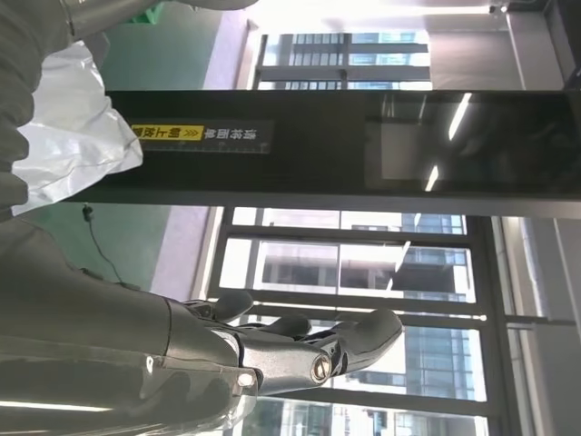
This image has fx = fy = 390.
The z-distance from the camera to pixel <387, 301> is 2.11 m.
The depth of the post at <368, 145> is 0.37 m.
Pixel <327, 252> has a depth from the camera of 2.32 m.
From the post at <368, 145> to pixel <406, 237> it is 1.98 m.
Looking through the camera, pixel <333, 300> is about 2.19 m away.
